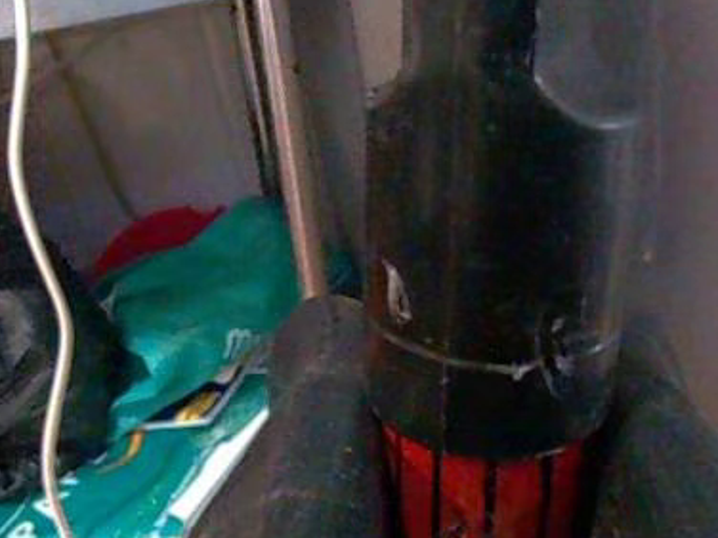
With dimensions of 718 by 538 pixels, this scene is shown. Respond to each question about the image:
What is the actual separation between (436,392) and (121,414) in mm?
614

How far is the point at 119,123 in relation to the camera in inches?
34.25

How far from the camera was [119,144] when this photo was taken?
879mm

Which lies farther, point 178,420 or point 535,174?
point 178,420

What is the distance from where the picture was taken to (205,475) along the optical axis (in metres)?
0.572

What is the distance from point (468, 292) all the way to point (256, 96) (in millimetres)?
833

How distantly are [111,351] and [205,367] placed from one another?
0.074m

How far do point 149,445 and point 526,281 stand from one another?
1.985ft

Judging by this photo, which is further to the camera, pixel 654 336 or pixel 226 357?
pixel 226 357

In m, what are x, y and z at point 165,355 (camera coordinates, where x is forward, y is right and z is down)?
(0.629, -0.154, 0.070)

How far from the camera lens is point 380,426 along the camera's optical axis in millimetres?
69

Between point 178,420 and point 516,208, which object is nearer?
point 516,208

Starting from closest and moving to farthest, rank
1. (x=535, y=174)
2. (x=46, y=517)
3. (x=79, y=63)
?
(x=535, y=174)
(x=46, y=517)
(x=79, y=63)

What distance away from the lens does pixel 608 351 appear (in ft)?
0.204

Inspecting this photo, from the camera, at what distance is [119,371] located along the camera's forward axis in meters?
0.642

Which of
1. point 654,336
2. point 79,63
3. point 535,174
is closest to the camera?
point 535,174

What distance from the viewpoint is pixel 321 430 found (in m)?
0.066

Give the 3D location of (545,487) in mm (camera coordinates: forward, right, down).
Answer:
(65, 16, 19)

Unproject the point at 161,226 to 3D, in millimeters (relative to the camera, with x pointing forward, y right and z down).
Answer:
(900, -222, -47)

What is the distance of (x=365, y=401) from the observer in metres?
0.071

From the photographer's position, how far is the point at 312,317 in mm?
88

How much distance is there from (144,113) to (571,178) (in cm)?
86.6

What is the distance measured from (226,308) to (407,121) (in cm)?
63.1
